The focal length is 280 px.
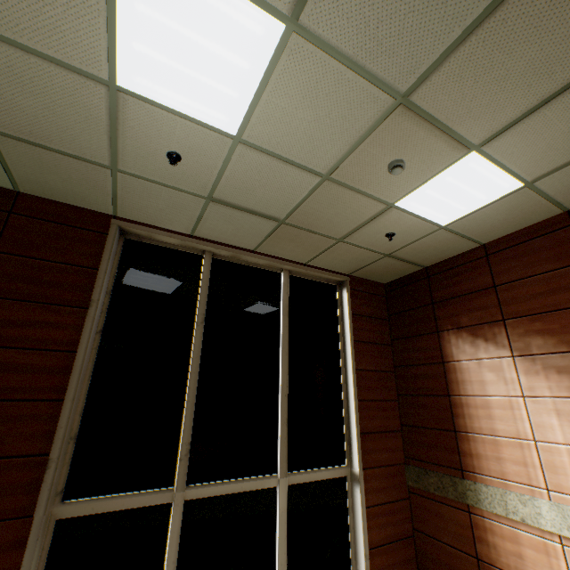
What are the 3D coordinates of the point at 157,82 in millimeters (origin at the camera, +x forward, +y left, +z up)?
(2150, 964, 1529)

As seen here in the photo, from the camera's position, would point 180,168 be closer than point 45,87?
No

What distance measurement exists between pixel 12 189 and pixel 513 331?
21.4ft

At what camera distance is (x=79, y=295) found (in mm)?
3363

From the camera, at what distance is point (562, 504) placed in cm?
314

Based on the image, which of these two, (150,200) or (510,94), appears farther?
(150,200)

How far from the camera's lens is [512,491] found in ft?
11.6

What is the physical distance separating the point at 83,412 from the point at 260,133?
3517 millimetres

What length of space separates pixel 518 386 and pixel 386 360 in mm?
2048

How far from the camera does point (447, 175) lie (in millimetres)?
3029

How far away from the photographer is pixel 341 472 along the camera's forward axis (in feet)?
14.6

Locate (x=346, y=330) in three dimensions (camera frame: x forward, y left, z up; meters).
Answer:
(5.22, -1.13, -0.84)

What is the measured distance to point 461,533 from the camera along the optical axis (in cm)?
397

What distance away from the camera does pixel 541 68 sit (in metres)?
2.02

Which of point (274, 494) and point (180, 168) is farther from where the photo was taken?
point (274, 494)

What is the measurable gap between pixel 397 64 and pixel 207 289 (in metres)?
3.39

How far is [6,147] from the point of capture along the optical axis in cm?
275

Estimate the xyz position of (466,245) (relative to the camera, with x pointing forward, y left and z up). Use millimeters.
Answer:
(4430, -2817, 616)

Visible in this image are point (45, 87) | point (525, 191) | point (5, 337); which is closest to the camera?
point (45, 87)

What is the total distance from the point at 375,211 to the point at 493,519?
4.26m

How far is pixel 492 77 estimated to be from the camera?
2082mm

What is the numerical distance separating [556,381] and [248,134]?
14.5ft

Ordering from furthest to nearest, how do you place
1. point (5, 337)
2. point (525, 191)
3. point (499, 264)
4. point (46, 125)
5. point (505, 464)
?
point (499, 264) → point (505, 464) → point (525, 191) → point (5, 337) → point (46, 125)
